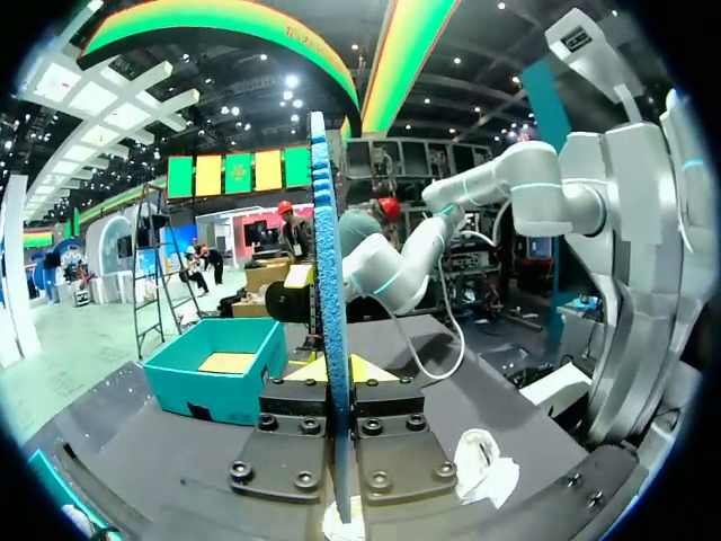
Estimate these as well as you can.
Would you say point column 515, row 363 or point column 222, row 283 is farther from the camera?

point column 222, row 283

Tell me the distance from the camera to point column 479, row 423. (Unit: m) Just the number.

0.37

How do point column 551, row 280 and point column 300, row 127 compare, which is closer to the camera?

point column 551, row 280

